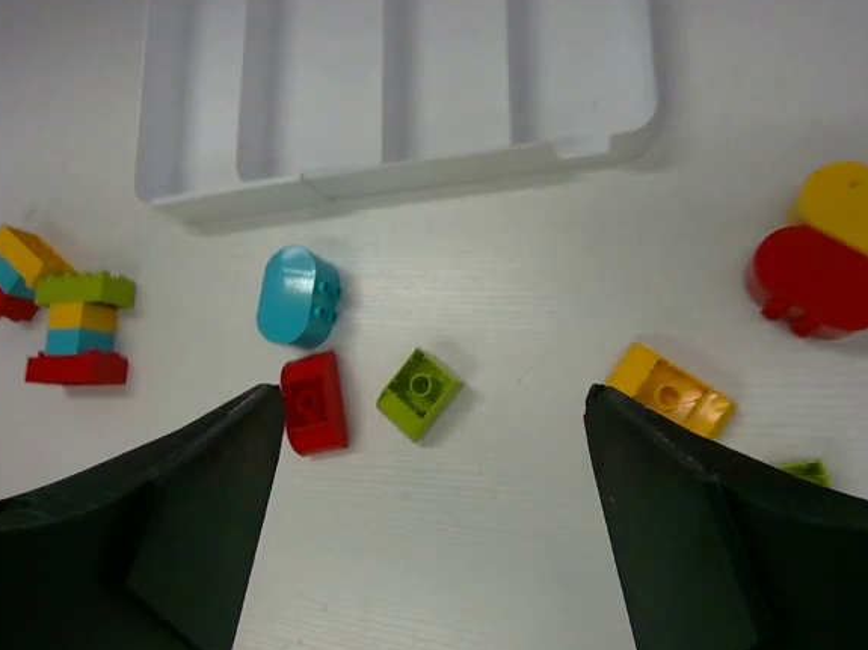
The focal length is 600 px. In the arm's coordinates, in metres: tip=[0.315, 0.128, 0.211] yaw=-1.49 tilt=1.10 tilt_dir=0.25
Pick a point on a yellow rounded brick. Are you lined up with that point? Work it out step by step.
Yellow rounded brick: pixel (850, 201)
Where the gripper would land if lowered straight down: (547, 424)
Gap right in the picture ≈ 0.154 m
Gap up in the picture ≈ 0.102 m
Picture right, in the arm's axes = (cos(yaw), sin(yaw)) = (cos(-1.49), sin(-1.49)) = (0.081, -0.997)
Picture up, in the arm's axes = (-sin(yaw), cos(yaw)) = (0.997, 0.081)
Move = gap right * picture right + gap up * picture up = 0.154 * (0.081, -0.997) + 0.102 * (0.997, 0.081) = (0.114, -0.145) m
Target = tip + move = (0.315, 0.128) + (0.114, -0.145) = (0.429, -0.017) m
Length of the move = sqrt(0.114^2 + (-0.145)^2) = 0.184 m
Lined up (within 0.02 m)? 0.184 >= 0.02, so no
